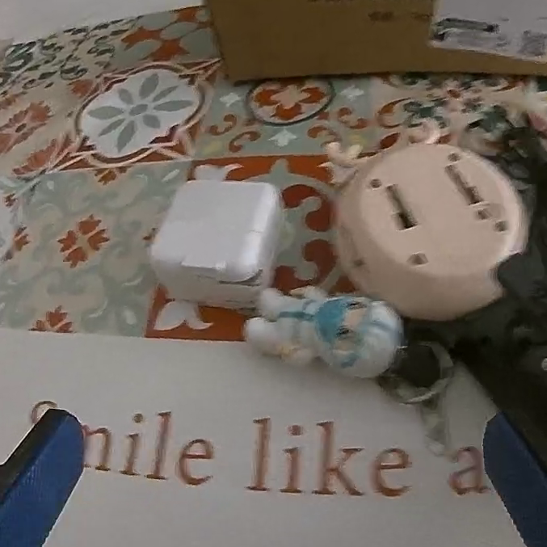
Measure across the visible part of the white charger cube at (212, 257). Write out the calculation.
Actual size ≈ 5.0 cm
Edges: (204, 305), (226, 180)
Size in the image = sqrt((226 - 204)^2 + (305 - 180)^2) = 127 px
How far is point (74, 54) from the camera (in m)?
0.348
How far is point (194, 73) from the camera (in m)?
0.296
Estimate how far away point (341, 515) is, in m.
0.146
